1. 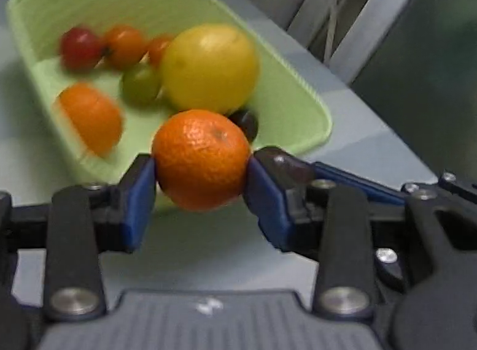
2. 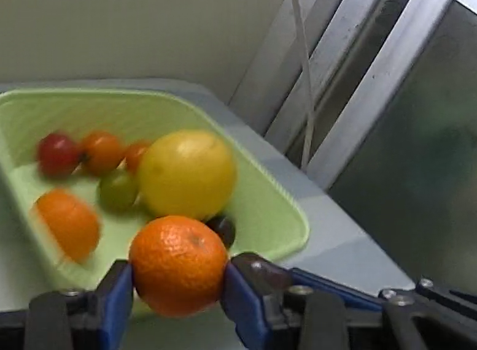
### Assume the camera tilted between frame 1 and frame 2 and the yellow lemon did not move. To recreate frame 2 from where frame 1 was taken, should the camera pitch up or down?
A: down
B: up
B

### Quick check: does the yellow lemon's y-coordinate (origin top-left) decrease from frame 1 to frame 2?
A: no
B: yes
A

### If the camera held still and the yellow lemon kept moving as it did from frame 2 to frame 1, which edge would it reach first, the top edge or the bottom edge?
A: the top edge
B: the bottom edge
A

